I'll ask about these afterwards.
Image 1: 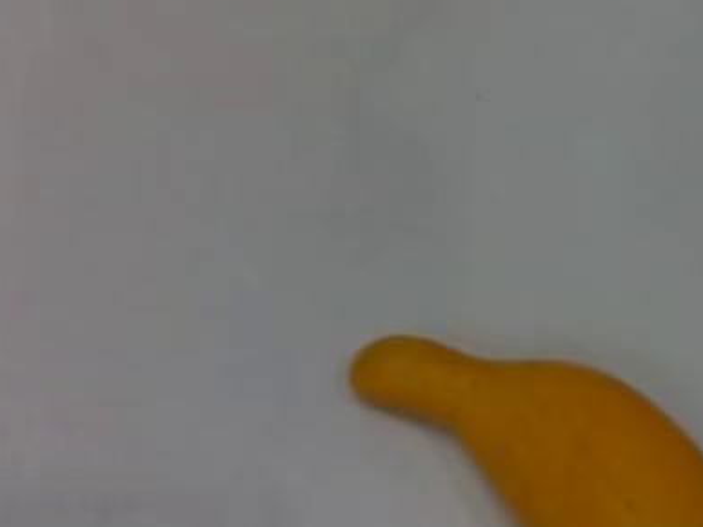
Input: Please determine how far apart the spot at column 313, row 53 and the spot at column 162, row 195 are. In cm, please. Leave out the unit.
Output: 5.4
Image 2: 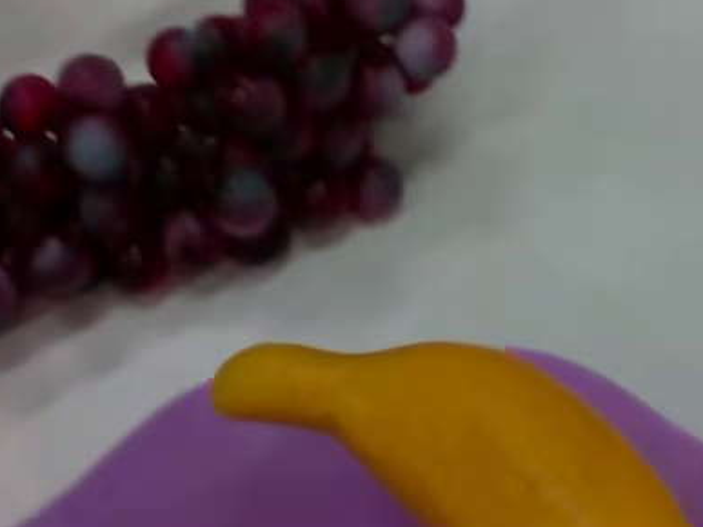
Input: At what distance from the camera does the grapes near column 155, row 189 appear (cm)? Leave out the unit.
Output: 30.2
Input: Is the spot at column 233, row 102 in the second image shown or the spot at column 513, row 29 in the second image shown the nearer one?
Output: spot at column 233, row 102 in the second image shown
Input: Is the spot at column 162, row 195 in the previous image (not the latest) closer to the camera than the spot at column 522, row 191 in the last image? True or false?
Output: True
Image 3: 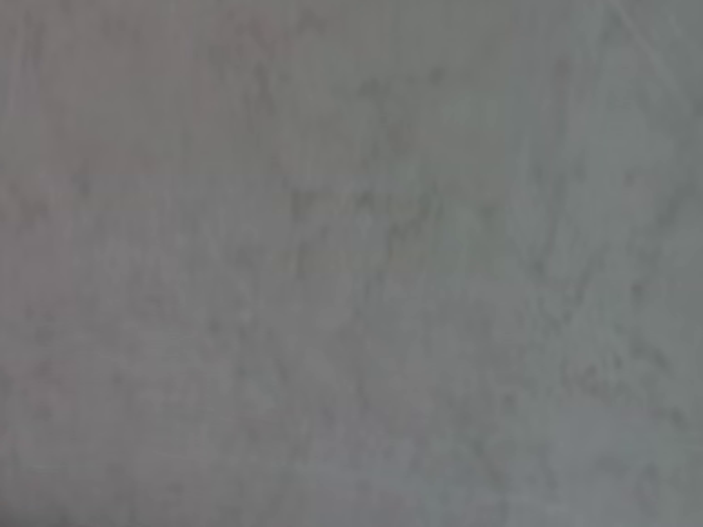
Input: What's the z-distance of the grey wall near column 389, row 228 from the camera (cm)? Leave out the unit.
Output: 48.3
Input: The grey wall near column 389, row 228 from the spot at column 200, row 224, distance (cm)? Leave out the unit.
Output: 9.0
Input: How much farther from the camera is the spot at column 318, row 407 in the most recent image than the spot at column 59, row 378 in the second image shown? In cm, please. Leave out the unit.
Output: 19.5
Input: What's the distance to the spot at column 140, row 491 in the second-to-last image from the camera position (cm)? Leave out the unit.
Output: 24.3
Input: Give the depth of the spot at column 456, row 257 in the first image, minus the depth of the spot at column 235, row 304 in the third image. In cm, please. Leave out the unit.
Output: -25.8
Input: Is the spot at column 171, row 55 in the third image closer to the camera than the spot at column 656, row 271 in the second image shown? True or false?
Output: False
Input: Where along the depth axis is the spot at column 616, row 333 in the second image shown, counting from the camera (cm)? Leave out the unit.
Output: 29.6
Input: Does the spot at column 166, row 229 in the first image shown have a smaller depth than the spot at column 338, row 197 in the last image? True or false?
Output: True
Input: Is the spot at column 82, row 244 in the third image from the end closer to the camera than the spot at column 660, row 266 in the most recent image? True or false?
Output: True
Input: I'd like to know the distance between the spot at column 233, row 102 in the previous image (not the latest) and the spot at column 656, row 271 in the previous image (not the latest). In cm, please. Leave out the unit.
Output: 12.6
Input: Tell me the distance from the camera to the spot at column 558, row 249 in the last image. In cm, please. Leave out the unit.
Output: 46.2
